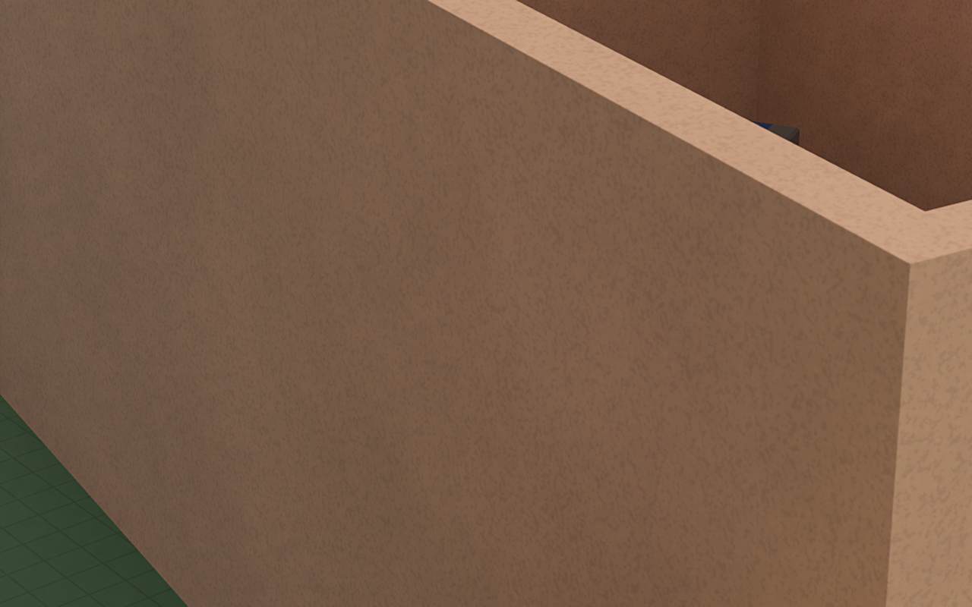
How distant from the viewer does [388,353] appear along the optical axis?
420mm

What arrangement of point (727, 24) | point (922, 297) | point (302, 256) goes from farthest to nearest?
point (727, 24) → point (302, 256) → point (922, 297)

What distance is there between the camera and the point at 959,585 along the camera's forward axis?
312mm

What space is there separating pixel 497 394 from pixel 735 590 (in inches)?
2.54

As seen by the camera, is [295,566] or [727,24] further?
[727,24]

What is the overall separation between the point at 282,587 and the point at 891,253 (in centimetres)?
22.6

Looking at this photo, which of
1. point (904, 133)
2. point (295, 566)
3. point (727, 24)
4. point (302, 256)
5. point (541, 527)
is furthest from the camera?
point (727, 24)

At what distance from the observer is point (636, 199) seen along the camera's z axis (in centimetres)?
33.8

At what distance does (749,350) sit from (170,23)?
0.626 feet

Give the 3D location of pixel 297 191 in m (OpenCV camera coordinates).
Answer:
(-0.034, -0.020, 0.439)

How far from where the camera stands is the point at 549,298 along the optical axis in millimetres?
366

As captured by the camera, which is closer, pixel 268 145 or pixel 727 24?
pixel 268 145

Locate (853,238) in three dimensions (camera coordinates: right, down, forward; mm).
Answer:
(44, -8, 296)

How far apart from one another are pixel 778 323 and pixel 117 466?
0.918ft

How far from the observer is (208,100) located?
0.47 meters

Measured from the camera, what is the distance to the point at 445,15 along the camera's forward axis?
1.231 ft

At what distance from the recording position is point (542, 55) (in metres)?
0.35

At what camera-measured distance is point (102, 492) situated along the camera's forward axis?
0.58 metres

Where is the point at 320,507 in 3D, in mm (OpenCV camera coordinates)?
(-31, 38, 462)

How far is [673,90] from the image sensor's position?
342 millimetres

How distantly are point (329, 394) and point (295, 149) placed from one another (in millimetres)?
45

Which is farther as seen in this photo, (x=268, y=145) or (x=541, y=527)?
(x=268, y=145)

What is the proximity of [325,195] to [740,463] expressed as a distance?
0.12 m
